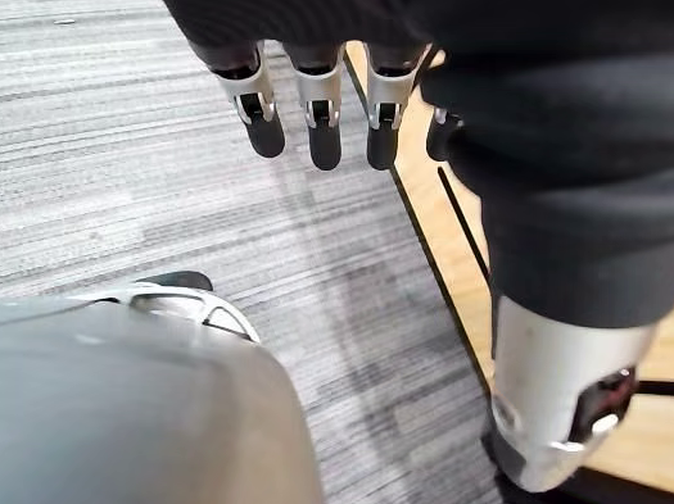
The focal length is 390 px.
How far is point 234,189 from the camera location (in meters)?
0.62

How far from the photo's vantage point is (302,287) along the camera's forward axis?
1.969 ft

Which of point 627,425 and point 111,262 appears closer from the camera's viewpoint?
point 627,425

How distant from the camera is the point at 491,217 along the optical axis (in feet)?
0.22

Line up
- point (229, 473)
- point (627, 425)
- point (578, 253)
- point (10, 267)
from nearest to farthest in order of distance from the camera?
point (578, 253) → point (229, 473) → point (627, 425) → point (10, 267)

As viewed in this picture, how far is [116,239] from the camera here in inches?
22.46

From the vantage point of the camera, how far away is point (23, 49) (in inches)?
24.00

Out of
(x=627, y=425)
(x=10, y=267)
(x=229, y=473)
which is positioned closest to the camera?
(x=229, y=473)

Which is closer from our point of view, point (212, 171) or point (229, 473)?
point (229, 473)

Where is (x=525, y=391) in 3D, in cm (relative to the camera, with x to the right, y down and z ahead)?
(3.7, 2.7, 7.3)

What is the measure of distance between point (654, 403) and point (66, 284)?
0.70 metres

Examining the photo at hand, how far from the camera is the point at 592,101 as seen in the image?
4.7cm

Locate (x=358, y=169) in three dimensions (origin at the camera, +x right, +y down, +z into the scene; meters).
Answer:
(0.038, -0.141, 0.663)

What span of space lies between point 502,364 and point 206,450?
0.11 meters

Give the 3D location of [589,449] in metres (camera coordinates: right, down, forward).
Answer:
(0.052, 0.041, 0.076)

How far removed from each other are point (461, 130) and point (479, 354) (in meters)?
0.61

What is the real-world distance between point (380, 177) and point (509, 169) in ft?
2.05

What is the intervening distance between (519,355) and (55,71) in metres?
0.76

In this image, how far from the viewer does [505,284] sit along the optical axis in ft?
0.23

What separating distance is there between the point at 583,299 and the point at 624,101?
30 mm

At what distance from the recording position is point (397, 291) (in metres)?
0.63

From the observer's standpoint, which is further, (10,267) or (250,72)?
(10,267)

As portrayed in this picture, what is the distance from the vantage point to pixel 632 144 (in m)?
0.05
